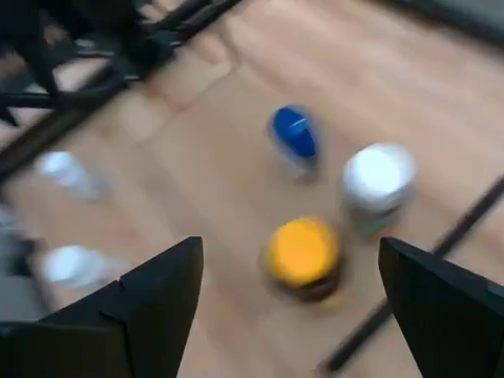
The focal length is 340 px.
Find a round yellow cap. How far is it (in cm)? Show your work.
Pixel: (303, 246)
Edges: (289, 222), (315, 279)
Span in pixels = √((315 - 289)² + (279 - 222)²) = 63 px
Real span ≈ 4.7 cm
Depth = focal length · real span / span in pixels = 340 · 4.7 / 63 = 25.4 cm
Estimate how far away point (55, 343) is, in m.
0.04
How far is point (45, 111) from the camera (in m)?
0.64
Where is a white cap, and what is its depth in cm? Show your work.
Pixel: (378, 173)
Edges: (350, 160), (406, 188)
Span in pixels = √((406 - 350)² + (188 - 160)²) = 63 px
Real span ≈ 5.2 cm
Depth = focal length · real span / span in pixels = 340 · 5.2 / 63 = 28.1 cm
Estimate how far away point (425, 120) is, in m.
0.48
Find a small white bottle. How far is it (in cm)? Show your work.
Pixel: (61, 167)
Edges: (66, 187), (81, 162)
Span in pixels = √((81 - 66)² + (187 - 162)²) = 29 px
Real span ≈ 4.5 cm
Depth = focal length · real span / span in pixels = 340 · 4.5 / 29 = 52.8 cm
